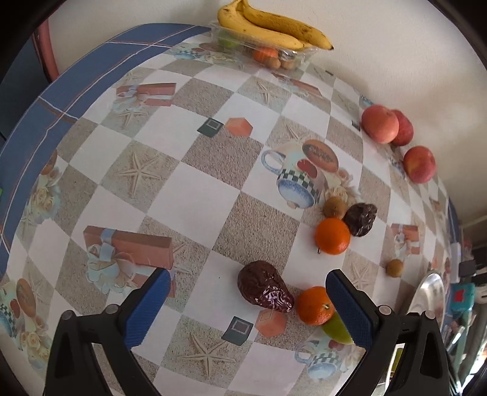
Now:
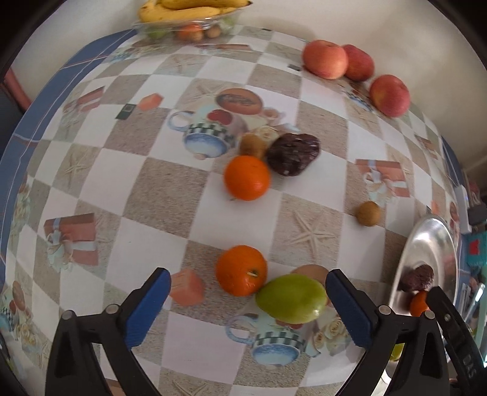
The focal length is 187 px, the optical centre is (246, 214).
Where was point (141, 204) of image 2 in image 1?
[236, 241]
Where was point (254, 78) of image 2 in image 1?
[330, 133]
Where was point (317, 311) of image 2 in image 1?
hidden
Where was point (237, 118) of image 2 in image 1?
[320, 173]
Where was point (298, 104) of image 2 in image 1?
[361, 169]
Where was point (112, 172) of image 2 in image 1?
[197, 196]
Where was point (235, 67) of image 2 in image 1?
[314, 114]
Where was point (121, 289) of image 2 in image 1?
[203, 323]
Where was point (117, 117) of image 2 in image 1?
[199, 130]
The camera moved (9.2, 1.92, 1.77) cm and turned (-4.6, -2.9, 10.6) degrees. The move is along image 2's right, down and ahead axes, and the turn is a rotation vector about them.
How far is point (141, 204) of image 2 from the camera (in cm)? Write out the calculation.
Same point in image 1: (236, 241)
Lens distortion: too large to triangulate
Depth by eye ≈ 14.2 cm
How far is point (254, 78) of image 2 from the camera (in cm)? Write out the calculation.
Same point in image 1: (330, 133)
Lens distortion: too large to triangulate
Depth by eye ≈ 18.6 cm
